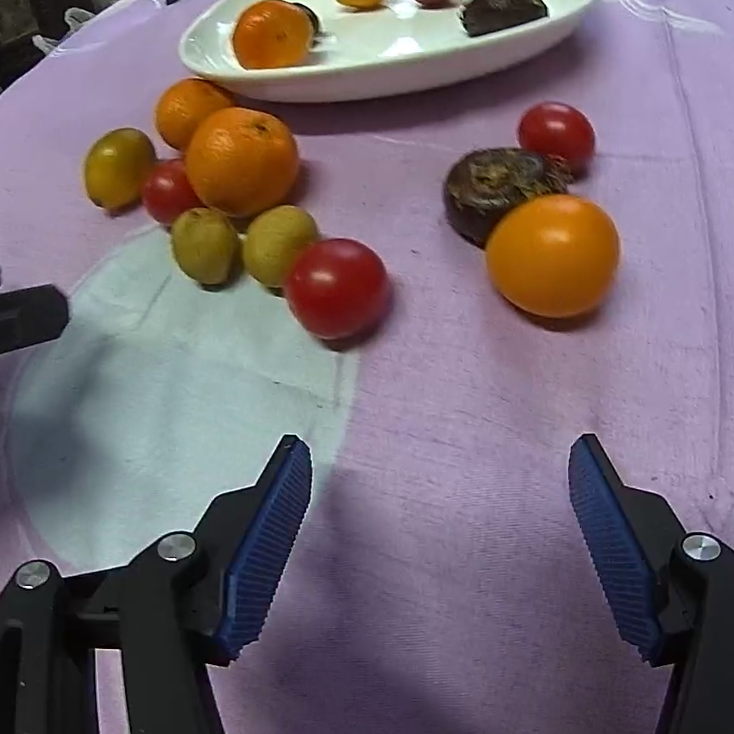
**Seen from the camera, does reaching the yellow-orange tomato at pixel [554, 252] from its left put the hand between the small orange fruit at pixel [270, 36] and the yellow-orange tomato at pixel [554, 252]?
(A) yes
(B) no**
A

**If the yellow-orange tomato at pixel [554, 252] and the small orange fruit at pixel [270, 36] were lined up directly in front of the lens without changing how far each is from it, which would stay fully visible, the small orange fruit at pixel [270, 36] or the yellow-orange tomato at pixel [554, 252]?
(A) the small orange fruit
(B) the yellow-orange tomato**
B

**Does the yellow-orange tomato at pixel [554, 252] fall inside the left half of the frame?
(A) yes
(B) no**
B

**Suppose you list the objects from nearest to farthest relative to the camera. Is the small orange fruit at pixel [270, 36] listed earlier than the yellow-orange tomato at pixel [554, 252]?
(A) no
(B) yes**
A

